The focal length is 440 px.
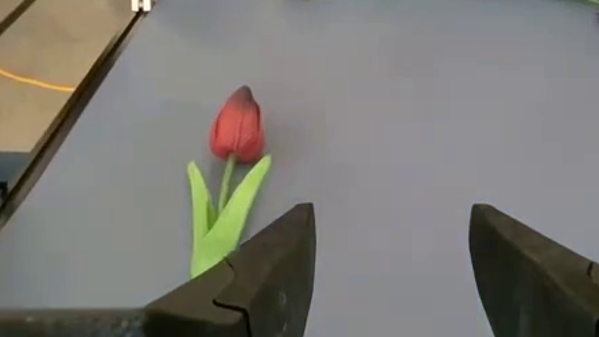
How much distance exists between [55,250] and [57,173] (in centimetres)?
6.5

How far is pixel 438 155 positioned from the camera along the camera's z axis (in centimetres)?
27.4

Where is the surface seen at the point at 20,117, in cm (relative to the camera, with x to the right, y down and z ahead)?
(-100.6, -18.7, 170.1)

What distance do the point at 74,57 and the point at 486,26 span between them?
1955 millimetres

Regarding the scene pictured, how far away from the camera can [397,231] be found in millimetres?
242

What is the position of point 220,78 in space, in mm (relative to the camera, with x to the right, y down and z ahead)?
(-63, -73, 359)

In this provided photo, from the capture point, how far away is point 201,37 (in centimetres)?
40.5

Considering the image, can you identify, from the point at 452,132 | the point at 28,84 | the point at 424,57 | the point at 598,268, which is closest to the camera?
the point at 598,268

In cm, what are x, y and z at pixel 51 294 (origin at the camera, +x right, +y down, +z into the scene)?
(-13.1, 6.7, 25.2)

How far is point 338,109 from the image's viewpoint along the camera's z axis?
0.315 m

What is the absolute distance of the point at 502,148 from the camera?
0.269m

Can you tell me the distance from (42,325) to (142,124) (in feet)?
1.035

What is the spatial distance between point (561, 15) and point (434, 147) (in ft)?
0.669

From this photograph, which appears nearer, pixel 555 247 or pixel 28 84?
pixel 555 247

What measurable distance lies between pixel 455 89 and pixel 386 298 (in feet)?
0.562

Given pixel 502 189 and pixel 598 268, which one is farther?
pixel 502 189

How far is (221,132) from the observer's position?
27.6 cm

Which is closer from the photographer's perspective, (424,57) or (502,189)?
(502,189)

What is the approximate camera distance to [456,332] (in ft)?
0.660

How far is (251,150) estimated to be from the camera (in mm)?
275

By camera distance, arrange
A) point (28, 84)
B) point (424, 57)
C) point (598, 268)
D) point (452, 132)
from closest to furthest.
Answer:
point (598, 268)
point (452, 132)
point (424, 57)
point (28, 84)

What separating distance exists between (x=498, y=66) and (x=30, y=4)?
101.63 inches

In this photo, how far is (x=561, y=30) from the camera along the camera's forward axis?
1.117 ft
